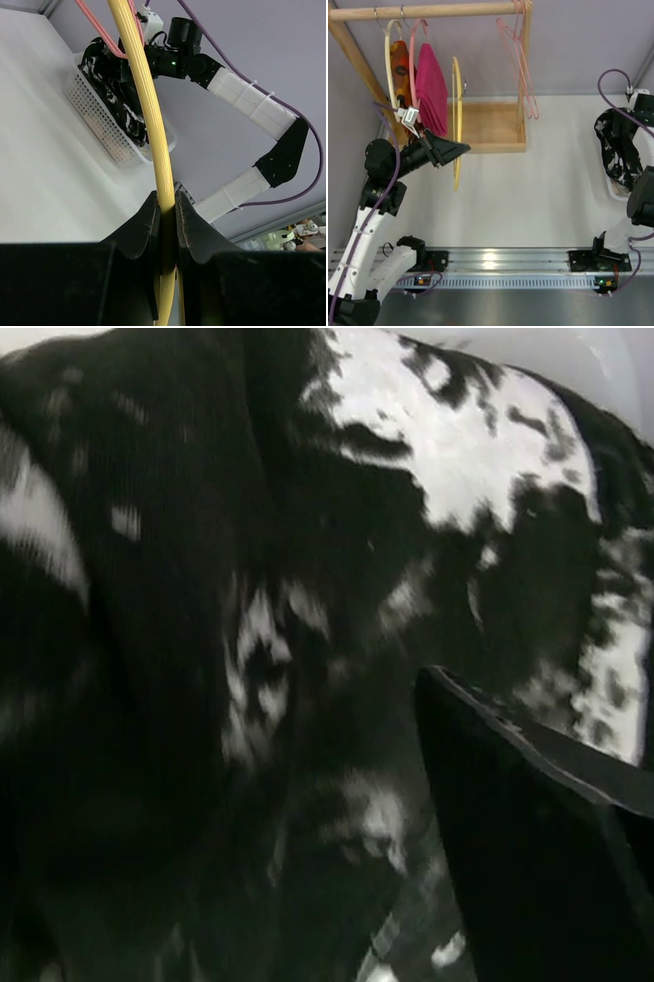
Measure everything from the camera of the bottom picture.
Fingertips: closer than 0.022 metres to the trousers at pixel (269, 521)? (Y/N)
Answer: N.
